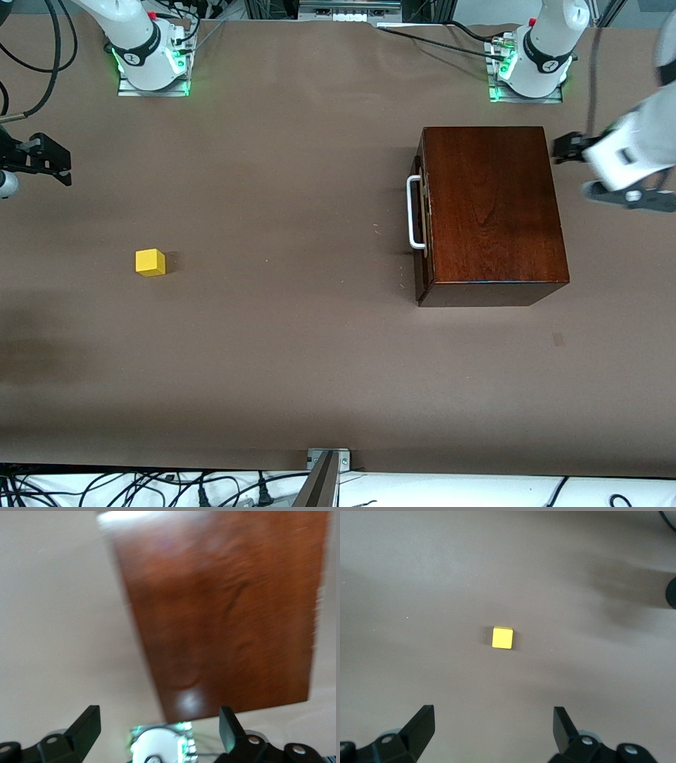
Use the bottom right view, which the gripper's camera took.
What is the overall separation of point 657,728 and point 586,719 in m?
0.22

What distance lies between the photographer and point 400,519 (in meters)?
0.52

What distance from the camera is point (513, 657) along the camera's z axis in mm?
579

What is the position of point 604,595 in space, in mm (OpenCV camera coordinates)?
(261, -116, 551)

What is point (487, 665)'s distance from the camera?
1.912 ft

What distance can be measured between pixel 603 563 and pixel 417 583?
500 millimetres

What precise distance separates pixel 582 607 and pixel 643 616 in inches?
6.93

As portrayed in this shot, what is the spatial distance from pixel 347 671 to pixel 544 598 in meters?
0.60

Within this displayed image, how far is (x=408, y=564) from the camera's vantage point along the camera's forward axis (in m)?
0.53

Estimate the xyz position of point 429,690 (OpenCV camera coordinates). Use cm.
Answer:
(-23.5, 15.6, 59.5)

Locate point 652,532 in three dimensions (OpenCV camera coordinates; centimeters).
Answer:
(37.3, -27.6, 52.6)

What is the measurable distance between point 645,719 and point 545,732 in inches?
12.22

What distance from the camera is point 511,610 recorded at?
557 millimetres

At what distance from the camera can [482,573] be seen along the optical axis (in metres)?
0.54

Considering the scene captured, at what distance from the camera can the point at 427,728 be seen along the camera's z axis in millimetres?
137

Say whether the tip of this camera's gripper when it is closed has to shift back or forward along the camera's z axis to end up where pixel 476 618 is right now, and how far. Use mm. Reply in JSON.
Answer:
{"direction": "forward", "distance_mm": 396}

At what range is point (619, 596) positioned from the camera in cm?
55.2

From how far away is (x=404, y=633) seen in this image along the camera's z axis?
0.56 meters

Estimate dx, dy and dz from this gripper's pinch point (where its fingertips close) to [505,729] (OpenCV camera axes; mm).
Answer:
(0, 221, 454)

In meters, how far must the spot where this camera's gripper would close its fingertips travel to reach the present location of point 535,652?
0.42

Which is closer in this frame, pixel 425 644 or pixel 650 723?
pixel 425 644

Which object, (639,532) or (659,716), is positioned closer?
(639,532)

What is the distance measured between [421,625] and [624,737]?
27.41 inches

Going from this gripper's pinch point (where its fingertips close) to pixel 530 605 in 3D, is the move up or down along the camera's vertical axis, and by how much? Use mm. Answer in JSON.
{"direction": "up", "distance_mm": 149}
